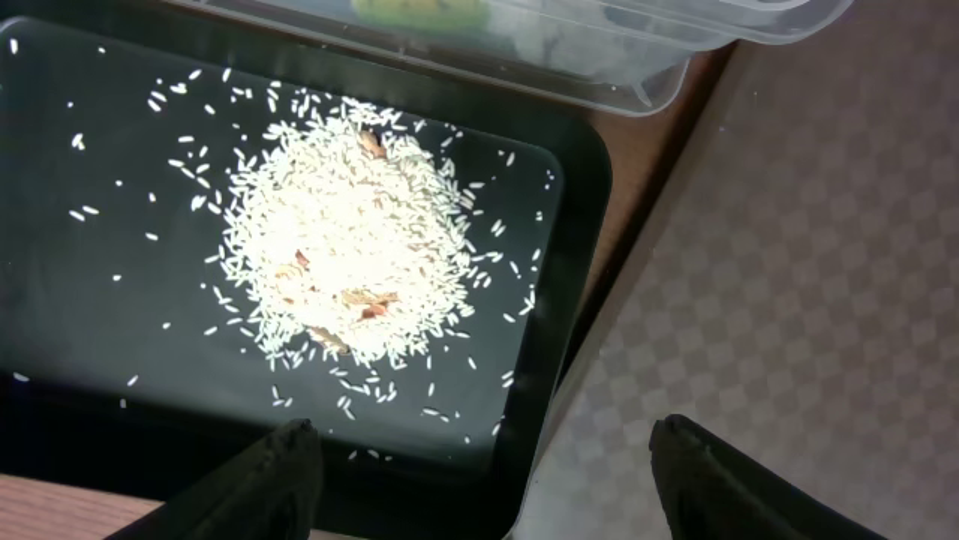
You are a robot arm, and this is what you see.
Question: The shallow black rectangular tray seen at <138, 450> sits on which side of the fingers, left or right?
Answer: left

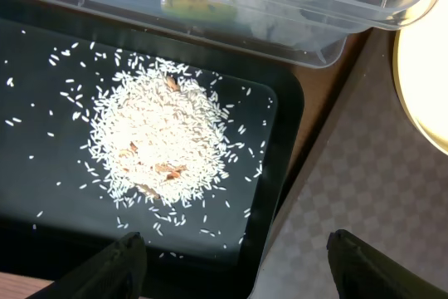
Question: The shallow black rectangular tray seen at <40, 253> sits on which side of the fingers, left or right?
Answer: left

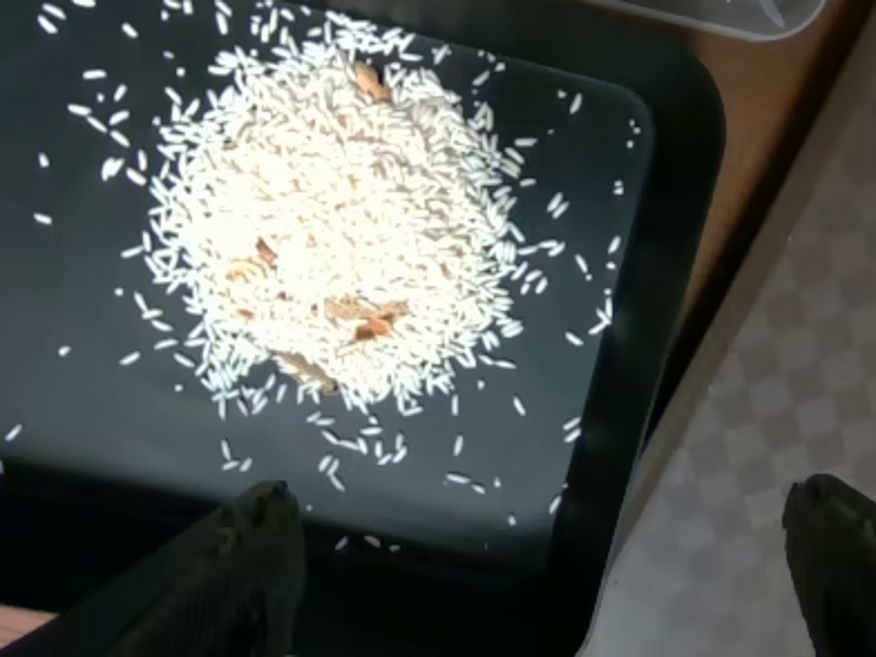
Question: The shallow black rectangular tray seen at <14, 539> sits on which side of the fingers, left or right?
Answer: left

